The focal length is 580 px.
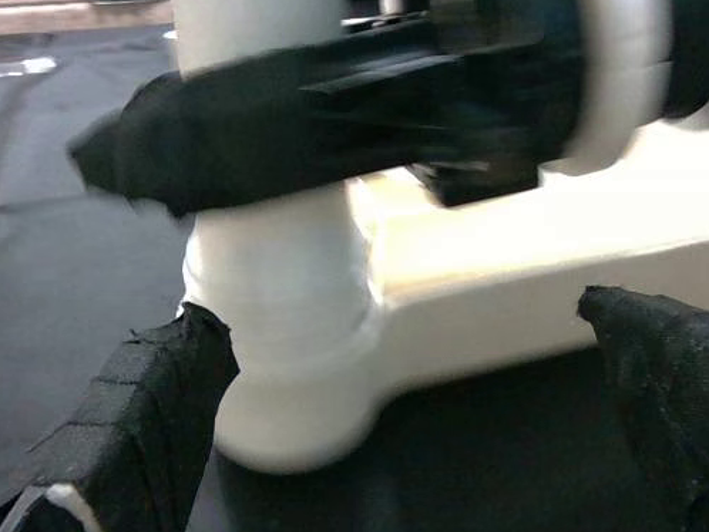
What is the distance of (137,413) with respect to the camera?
0.232ft

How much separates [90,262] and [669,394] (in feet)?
0.893

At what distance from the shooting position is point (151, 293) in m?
0.261

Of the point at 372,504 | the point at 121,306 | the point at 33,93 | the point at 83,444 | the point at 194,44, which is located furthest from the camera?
the point at 33,93

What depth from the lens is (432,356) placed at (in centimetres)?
19.3

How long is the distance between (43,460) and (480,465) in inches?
5.66

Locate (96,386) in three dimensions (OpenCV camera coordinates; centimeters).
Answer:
(-3.3, 1.5, 7.5)

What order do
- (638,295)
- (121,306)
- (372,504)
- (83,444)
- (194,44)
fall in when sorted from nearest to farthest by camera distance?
(83,444) → (638,295) → (194,44) → (372,504) → (121,306)

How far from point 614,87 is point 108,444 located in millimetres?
104

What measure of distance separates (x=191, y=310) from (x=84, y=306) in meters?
0.183

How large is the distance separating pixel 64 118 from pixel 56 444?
18.95 inches

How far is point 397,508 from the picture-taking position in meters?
0.169

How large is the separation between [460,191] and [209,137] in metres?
0.057

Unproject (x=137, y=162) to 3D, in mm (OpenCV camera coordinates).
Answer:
(-45, -21, 120)

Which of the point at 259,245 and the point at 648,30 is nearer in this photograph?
the point at 648,30

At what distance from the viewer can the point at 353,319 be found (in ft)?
0.570

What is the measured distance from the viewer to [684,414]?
0.244 feet

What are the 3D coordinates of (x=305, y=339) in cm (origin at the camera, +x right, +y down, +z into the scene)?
(-1.4, 2.1, 16.8)

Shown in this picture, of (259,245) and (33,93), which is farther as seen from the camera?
(33,93)

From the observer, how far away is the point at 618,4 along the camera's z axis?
0.102 metres

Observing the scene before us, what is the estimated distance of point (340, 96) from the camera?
112mm

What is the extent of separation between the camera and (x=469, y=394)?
204 millimetres

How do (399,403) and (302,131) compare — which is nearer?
(302,131)
